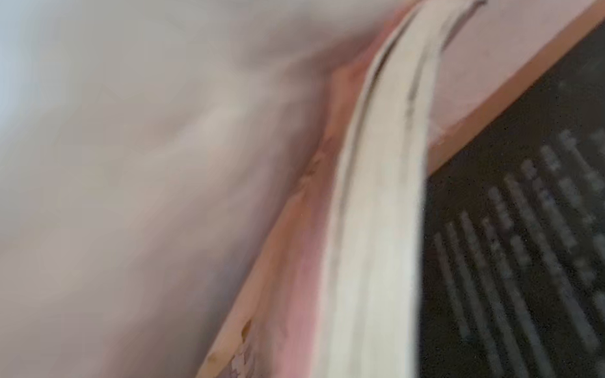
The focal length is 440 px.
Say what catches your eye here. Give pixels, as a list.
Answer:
- cream page block (375, 327)

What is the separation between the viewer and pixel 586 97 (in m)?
0.121

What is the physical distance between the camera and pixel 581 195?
4.49 inches

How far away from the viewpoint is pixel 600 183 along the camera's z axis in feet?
0.364

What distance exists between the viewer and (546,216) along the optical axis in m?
0.120
